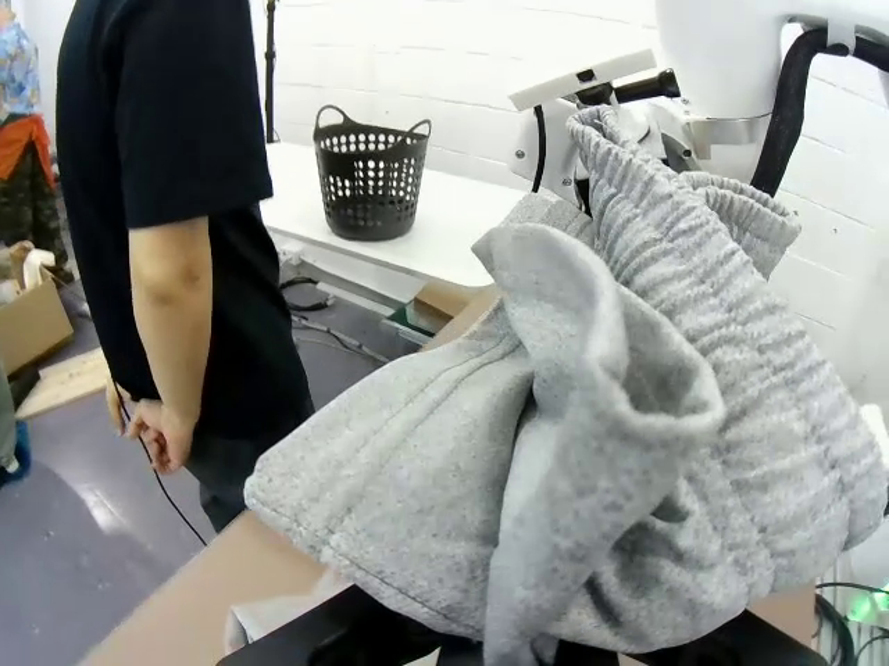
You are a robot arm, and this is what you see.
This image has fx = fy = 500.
> A person stands in front of the camera, facing it. Which of their hands, right or left, is nearer to the grey ribbed cloth at column 636, row 457?
left
> Rotating the image by a full turn, which half holds the grey ribbed cloth at column 636, row 457, left or right?
right
